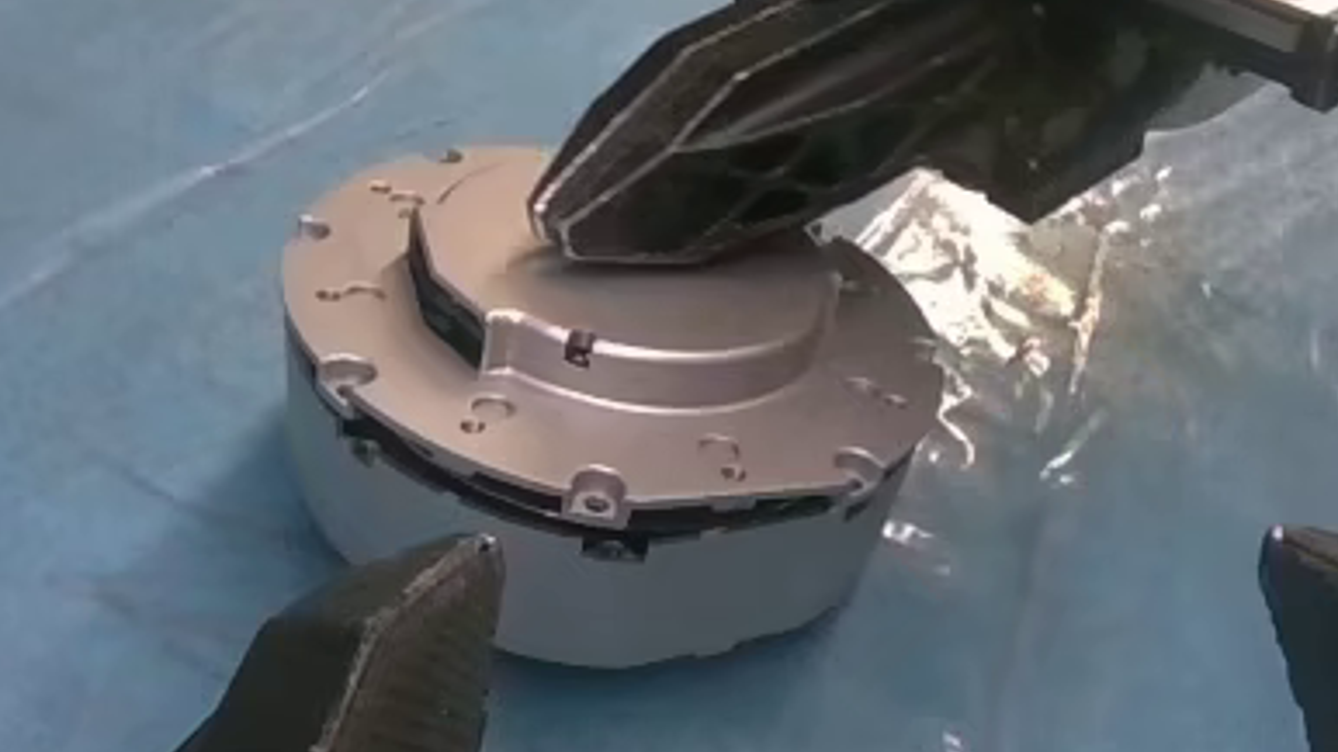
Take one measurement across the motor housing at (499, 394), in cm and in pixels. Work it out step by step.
True size ≈ 8.3 cm
Opposite edges: (286, 331), (888, 509)
Apparent size = √((888 − 286)² + (509 − 331)²) = 628 px
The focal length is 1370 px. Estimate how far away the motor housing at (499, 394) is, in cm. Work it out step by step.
Distance from the camera = focal length × true size ÷ apparent size = 1370 × 8.3 ÷ 628 = 18.1 cm
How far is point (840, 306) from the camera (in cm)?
20.1
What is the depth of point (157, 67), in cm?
29.0
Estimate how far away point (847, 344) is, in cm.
19.6
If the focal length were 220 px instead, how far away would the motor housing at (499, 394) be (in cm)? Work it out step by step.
Distance from the camera = focal length × true size ÷ apparent size = 220 × 8.3 ÷ 628 = 2.9 cm
